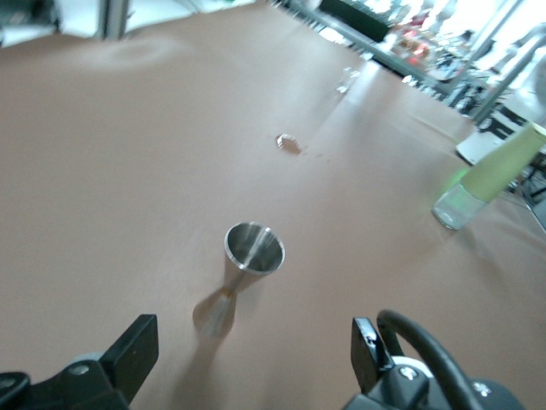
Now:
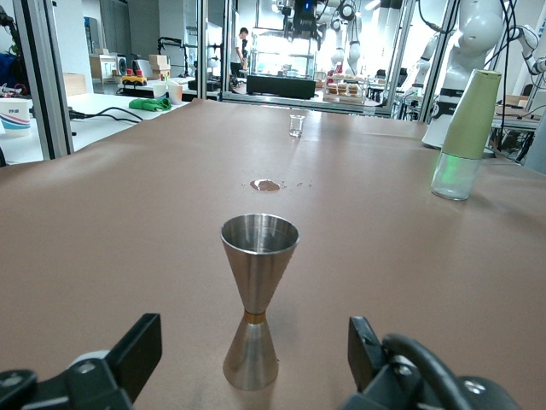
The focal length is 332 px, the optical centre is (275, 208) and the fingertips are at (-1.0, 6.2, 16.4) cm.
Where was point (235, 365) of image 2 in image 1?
[202, 315]
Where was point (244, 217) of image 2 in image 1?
[250, 225]
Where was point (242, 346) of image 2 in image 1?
[212, 306]
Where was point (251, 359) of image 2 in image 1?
[215, 317]
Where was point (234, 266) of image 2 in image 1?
[226, 264]
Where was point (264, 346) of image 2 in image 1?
[228, 313]
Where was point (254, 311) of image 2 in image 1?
[230, 289]
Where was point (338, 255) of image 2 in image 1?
[319, 246]
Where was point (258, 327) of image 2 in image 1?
[228, 301]
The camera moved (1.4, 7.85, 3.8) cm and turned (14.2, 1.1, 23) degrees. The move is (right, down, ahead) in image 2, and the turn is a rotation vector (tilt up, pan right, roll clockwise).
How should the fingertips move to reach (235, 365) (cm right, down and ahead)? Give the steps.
Same point in image 1: (202, 315)
Lens distortion: small
With the camera's turn undone = (202, 315) rotated by (-14.2, -1.1, -23) degrees = (257, 440)
Shift in y = 440 - 365 = 75 px
Pixels from centre = 440 - 208 = 232 px
Depth = (focal length · move down - pixels from centre · move ahead) / shift = (332 · 7.85 - 232 · 3.8) / 75 = (2606.2 - 881.6) / 75 = 1724.6 / 75 = 23.0 cm
Right of the camera = (x - centre x) · depth / focal length = (235 - 275) · 23.0 / 332 = -2.8 cm
Down from the camera = (y - centre y) · depth / focal length = (365 - 208) · 23.0 / 332 = 10.9 cm
From the fingertips = (right, down, depth) - fingertips = (-2.8, 10.9, 23.0) - (-1.0, 6.2, 16.4) = (-1.8, 4.7, 6.6) cm
Would the fingertips close on that exact spot? no
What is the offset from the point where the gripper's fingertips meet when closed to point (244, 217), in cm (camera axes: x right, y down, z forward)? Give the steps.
Same point in image 1: (250, 225)
Lens distortion: small
With the camera's turn undone = (250, 225) rotated by (-14.2, -1.1, -23) degrees = (268, 319)
Shift in y = 319 - 217 = 102 px
Pixels from centre = 319 - 208 = 111 px
Depth = (focal length · move down - pixels from centre · move ahead) / shift = (332 · 7.85 - 111 · 3.8) / 102 = (2606.2 - 421.8) / 102 = 2184.4 / 102 = 21.4 cm
Right of the camera = (x - centre x) · depth / focal length = (244 - 275) · 21.4 / 332 = -2.0 cm
Down from the camera = (y - centre y) · depth / focal length = (217 - 208) · 21.4 / 332 = 0.6 cm
From the fingertips = (right, down, depth) - fingertips = (-2.0, 0.6, 21.4) - (-1.0, 6.2, 16.4) = (-1.0, -5.6, 5.0) cm
Would the fingertips close on that exact spot? no
